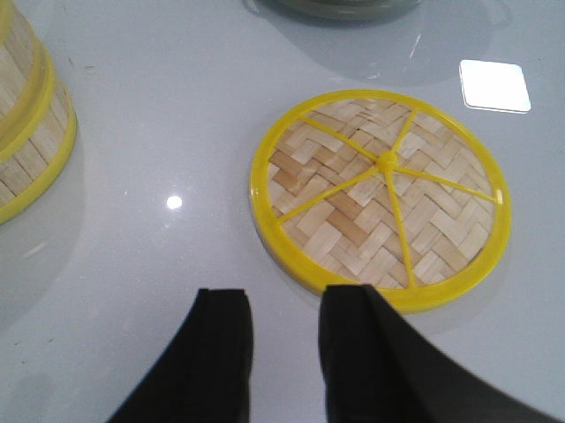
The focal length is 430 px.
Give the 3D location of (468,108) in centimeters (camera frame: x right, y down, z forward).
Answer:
(19.5, -9.6, 45.2)

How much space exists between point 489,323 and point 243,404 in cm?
30.9

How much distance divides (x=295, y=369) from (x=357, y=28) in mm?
388

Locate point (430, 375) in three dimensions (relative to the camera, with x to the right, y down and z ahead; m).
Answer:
(0.025, 0.029, 0.072)

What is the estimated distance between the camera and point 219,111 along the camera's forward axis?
1.422 ft

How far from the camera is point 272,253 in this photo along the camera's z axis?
0.343m

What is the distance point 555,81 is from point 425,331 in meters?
0.337

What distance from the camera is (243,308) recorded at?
0.099 m

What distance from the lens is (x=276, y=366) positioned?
0.309 metres

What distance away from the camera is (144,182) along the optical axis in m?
0.384

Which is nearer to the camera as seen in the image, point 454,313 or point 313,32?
point 454,313

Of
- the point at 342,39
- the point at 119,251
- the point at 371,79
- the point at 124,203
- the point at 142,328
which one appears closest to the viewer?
the point at 142,328

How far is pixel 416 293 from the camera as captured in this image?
32.1 centimetres

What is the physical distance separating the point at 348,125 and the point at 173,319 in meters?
0.219

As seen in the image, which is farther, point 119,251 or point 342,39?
point 342,39

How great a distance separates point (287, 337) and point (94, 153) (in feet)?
0.782

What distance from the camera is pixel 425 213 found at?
0.343m

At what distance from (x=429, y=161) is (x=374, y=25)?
0.744ft

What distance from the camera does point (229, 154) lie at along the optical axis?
406 mm

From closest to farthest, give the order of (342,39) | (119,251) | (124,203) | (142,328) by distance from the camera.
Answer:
(142,328) → (119,251) → (124,203) → (342,39)

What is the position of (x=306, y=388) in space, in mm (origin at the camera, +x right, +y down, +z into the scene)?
(19, 129, 302)

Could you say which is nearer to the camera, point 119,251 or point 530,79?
point 119,251

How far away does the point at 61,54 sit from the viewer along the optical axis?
46.3 centimetres
